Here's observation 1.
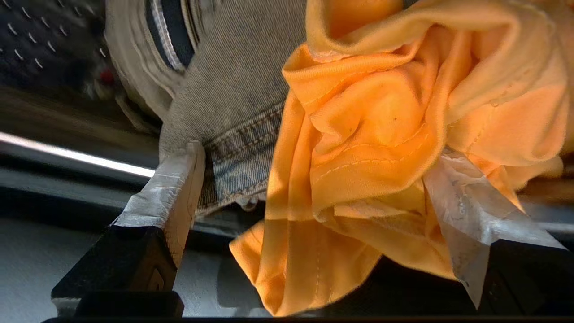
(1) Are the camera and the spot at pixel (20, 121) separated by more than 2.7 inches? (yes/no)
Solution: yes
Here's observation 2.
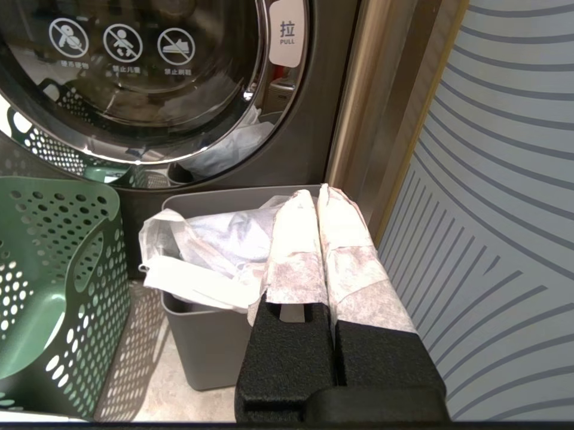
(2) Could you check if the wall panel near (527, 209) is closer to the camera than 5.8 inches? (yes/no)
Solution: no
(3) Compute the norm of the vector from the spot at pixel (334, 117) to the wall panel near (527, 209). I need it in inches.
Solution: Just about 20.9 inches.
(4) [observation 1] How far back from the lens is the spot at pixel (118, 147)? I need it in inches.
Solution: I'd say 5.7 inches.
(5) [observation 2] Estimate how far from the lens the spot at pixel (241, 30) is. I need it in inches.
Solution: I'd say 21.9 inches.
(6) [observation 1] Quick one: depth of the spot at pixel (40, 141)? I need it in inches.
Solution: Roughly 5.4 inches.
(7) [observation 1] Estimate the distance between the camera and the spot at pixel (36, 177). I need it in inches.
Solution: Approximately 5.5 inches.
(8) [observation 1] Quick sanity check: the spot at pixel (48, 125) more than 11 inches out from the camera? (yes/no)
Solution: no
